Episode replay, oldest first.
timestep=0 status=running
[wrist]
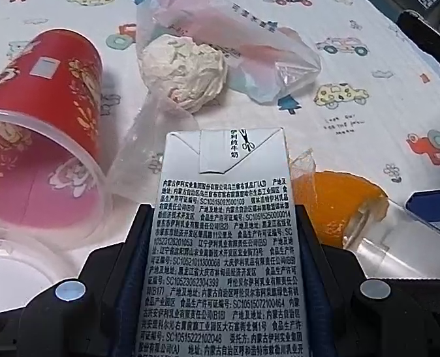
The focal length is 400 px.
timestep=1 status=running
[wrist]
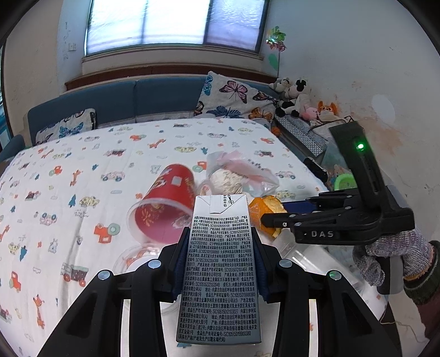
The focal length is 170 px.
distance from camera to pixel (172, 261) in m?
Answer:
0.079 m.
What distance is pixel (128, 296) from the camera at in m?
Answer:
0.059 m.
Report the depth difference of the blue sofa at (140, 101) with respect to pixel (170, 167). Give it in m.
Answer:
0.774 m.
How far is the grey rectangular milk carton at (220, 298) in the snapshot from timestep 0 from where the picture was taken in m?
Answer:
0.098 m.
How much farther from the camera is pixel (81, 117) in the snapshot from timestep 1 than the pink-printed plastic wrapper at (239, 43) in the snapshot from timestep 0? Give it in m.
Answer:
0.611 m.
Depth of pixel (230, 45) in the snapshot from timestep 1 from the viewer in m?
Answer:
1.575 m.
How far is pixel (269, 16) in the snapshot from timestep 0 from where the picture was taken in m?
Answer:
0.355 m.
